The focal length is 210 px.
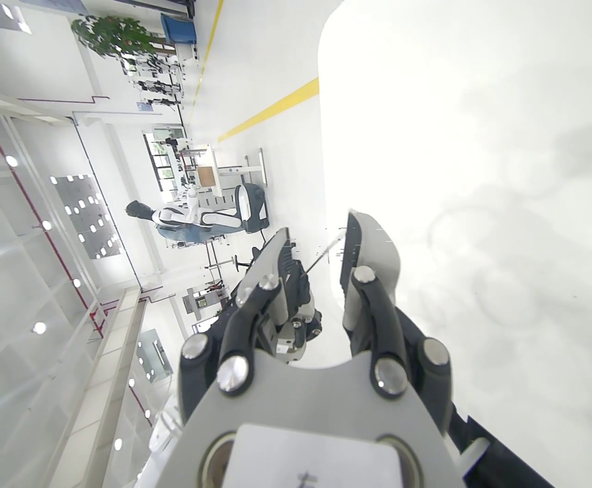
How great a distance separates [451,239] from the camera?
0.26 m

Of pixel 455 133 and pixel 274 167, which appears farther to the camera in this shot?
pixel 274 167

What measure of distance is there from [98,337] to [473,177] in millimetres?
7712

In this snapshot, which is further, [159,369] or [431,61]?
[159,369]

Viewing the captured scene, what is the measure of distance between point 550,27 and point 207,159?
3.18m

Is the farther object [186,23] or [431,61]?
[186,23]

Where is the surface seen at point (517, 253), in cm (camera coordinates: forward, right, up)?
(20.5, 20.3, -2.5)

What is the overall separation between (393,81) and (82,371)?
705.7cm

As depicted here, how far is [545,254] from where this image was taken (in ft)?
0.62

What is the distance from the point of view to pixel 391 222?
0.33 meters

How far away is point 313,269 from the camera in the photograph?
212.3 centimetres

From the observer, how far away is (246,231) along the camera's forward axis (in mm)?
2818

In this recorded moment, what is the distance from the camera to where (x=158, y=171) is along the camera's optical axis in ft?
18.00

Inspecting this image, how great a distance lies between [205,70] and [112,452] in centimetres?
720.5

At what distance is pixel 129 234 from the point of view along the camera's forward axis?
5433mm

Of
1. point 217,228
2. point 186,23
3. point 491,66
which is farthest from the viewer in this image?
point 186,23

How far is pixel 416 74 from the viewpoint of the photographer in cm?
24.9

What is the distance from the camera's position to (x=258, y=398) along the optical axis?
0.183 ft

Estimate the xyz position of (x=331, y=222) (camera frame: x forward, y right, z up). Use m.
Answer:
(0.474, 0.041, 0.012)

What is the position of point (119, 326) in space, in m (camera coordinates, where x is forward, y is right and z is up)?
(5.094, -4.802, -2.419)

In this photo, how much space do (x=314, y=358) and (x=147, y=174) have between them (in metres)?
6.17

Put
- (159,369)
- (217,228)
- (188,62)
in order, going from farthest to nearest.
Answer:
(159,369)
(188,62)
(217,228)

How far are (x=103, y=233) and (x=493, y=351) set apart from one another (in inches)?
294.68
